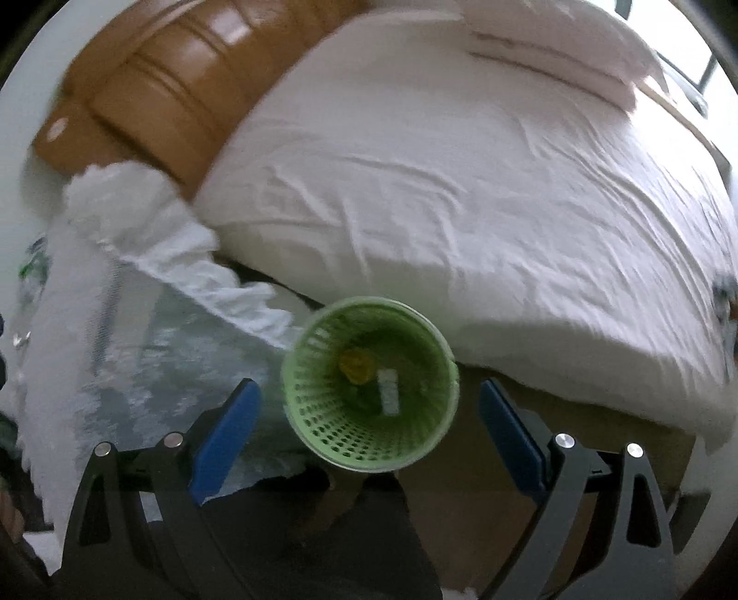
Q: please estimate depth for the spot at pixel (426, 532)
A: around 0.746 m
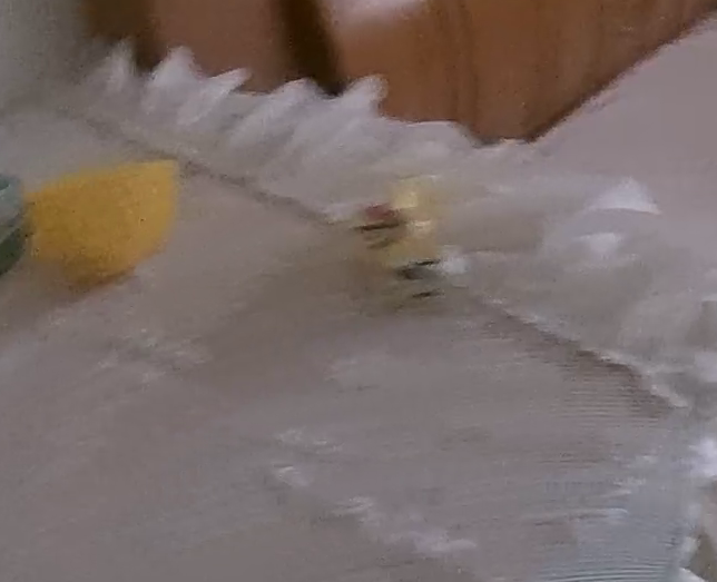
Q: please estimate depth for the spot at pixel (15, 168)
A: around 0.466 m
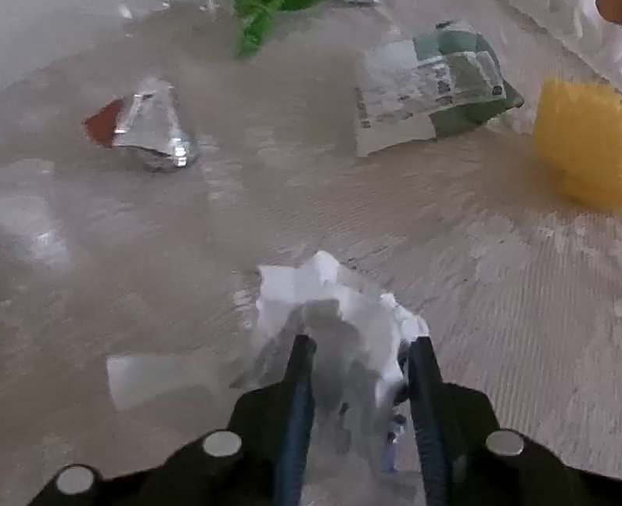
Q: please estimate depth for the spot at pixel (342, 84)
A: around 0.291 m
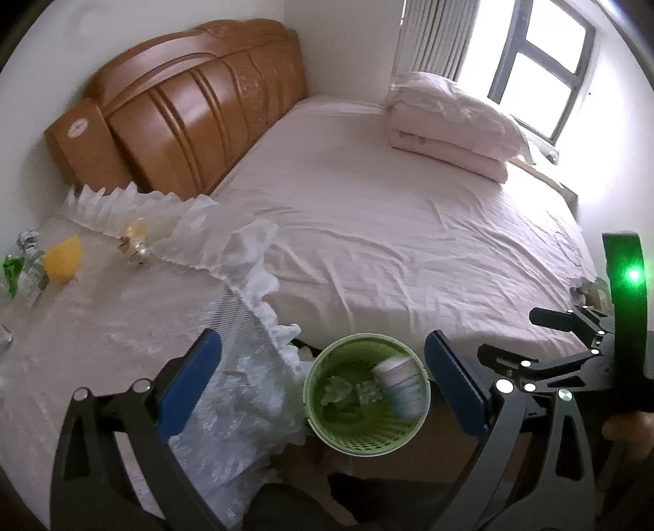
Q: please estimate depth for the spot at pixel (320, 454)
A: around 0.769 m
